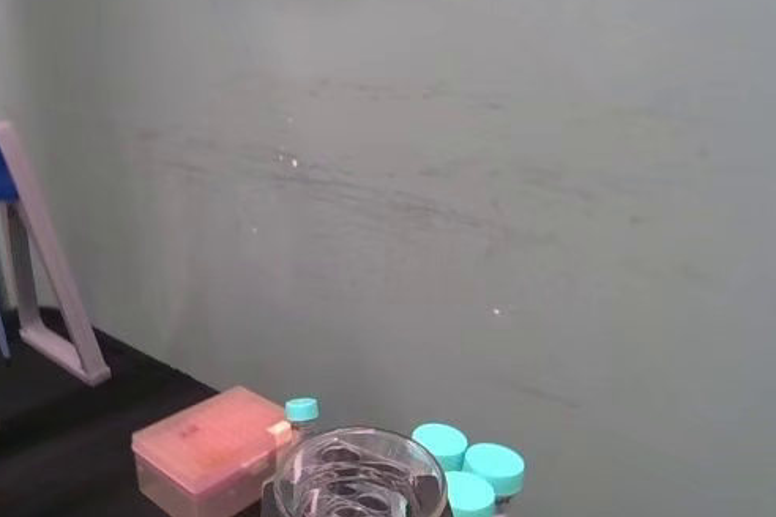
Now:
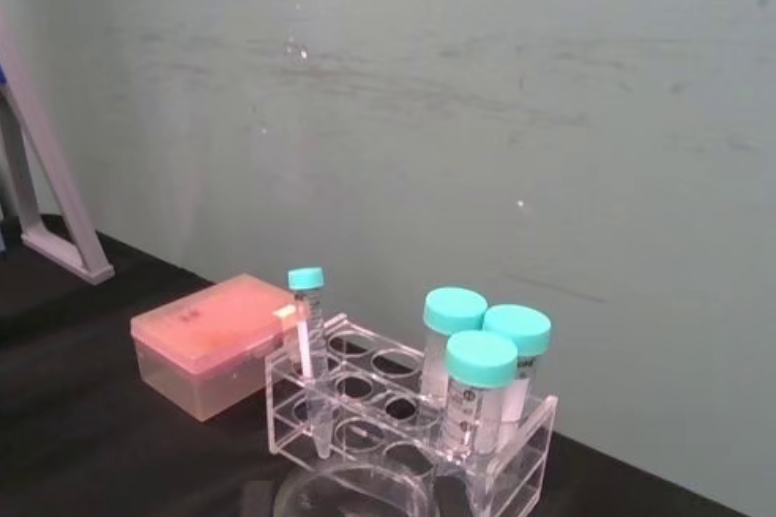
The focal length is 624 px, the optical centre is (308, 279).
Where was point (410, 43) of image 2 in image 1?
[403, 166]
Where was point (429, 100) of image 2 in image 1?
[410, 220]
